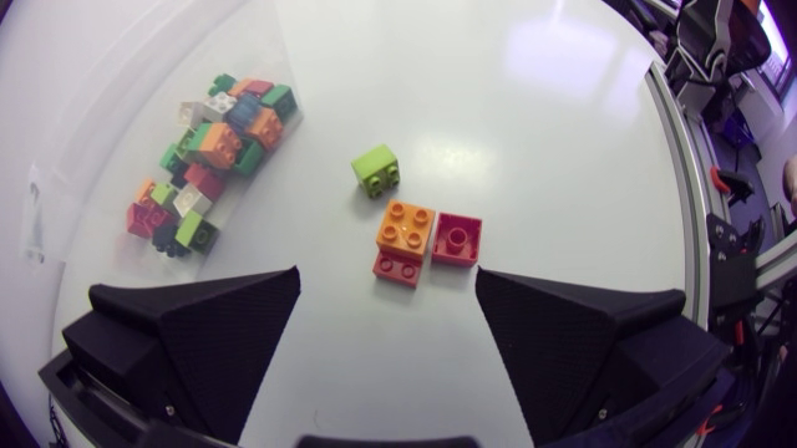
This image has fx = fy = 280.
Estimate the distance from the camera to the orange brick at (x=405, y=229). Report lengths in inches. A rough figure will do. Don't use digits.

seven inches

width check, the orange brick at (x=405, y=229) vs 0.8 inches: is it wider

yes

